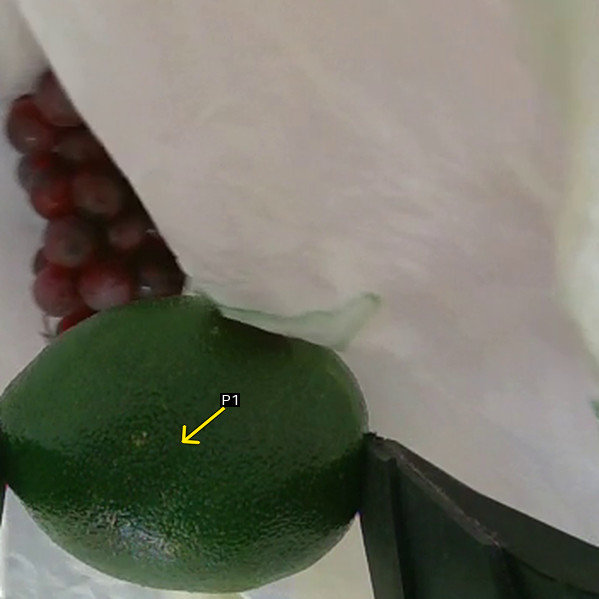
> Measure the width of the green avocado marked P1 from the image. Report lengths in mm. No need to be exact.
76 mm
